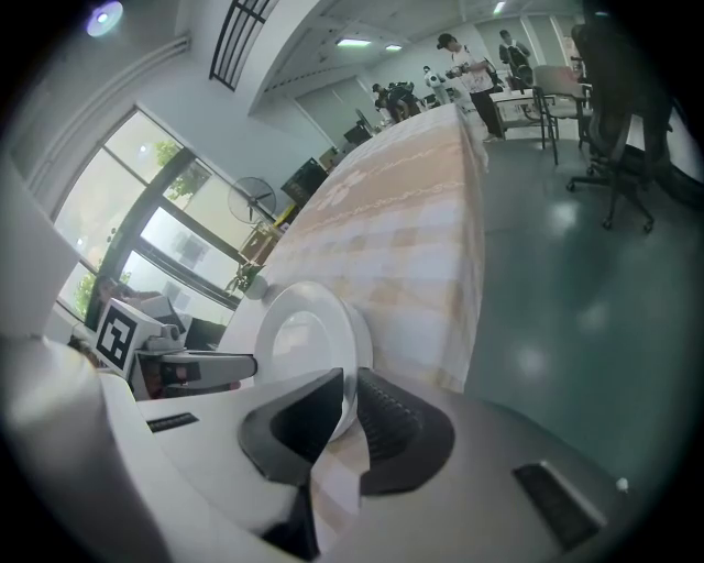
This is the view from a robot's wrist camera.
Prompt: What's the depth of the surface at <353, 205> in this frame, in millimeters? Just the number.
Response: 322

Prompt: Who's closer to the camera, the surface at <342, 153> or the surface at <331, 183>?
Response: surface at <331, 183>

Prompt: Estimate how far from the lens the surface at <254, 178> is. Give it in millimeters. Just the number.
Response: 2195

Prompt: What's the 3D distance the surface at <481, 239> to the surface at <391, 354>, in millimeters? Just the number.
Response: 171

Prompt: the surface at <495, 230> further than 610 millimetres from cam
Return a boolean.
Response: True

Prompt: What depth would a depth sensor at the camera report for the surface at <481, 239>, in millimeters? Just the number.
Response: 167

